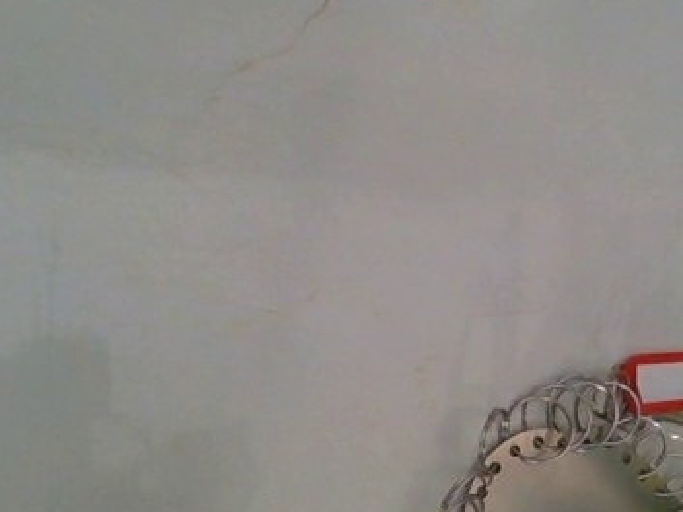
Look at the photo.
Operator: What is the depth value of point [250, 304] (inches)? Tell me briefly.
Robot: Maybe 9.0 inches.
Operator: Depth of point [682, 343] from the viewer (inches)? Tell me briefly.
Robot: That's 11.1 inches.
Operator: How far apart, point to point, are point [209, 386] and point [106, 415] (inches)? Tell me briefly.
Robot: About 1.1 inches, straight-line.
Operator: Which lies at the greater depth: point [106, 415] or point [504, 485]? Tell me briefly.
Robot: Point [504, 485] is further.
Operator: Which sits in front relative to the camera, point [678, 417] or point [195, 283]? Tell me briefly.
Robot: Should be point [195, 283].
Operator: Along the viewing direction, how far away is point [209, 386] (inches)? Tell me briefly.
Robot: About 8.7 inches.
